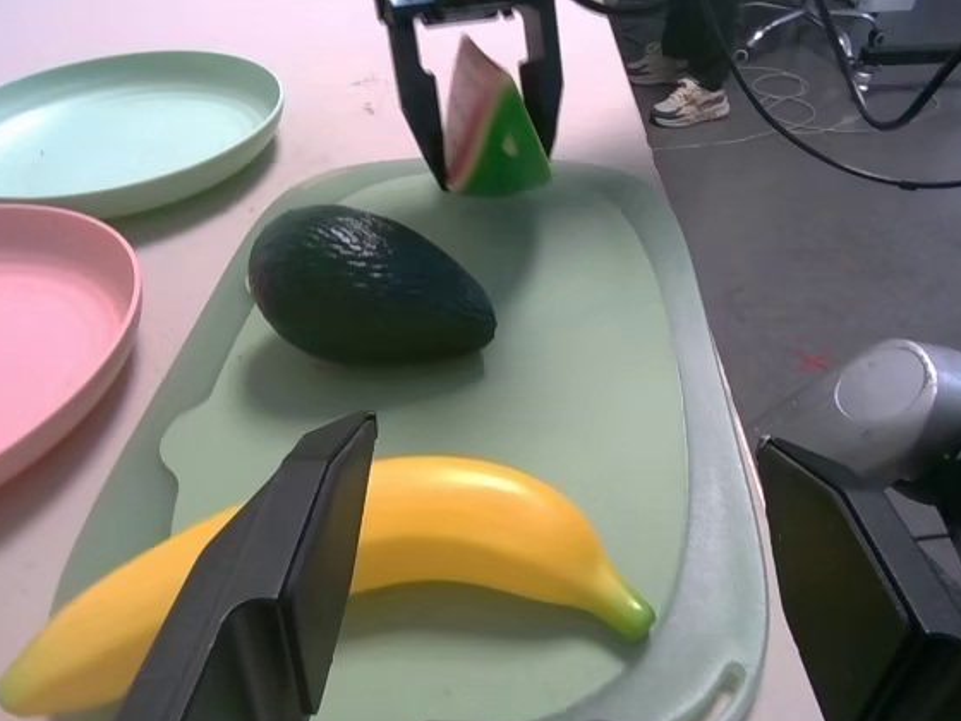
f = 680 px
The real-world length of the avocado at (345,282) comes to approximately 3.7 inches.
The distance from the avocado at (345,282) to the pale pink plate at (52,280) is 6.7 inches.
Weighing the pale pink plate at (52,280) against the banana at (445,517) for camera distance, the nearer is the banana.
